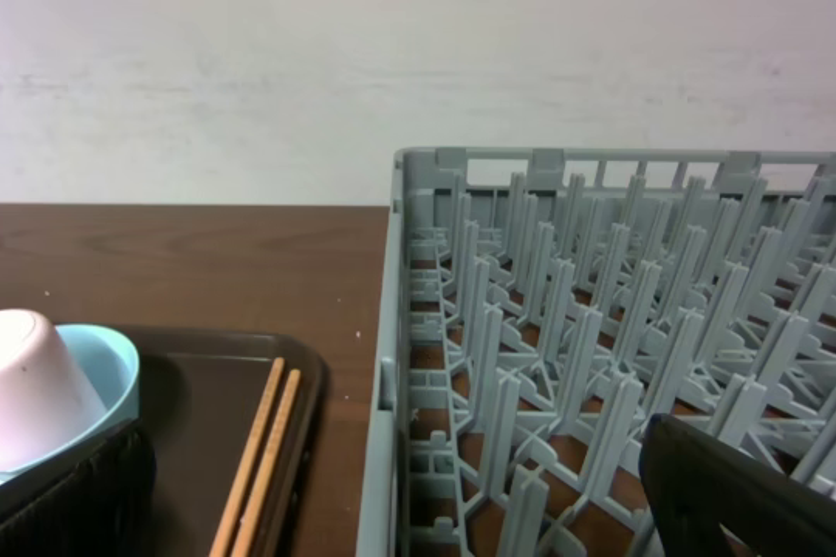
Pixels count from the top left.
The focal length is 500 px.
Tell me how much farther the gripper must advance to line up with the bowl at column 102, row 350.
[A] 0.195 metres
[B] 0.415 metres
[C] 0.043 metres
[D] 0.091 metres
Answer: A
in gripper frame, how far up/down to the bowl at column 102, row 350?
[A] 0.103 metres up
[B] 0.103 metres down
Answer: B
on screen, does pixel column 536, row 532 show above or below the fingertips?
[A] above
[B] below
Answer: B
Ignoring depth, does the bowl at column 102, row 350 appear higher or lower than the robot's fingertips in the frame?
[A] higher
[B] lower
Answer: A
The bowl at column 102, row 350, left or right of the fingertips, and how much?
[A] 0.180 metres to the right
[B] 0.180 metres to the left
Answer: B
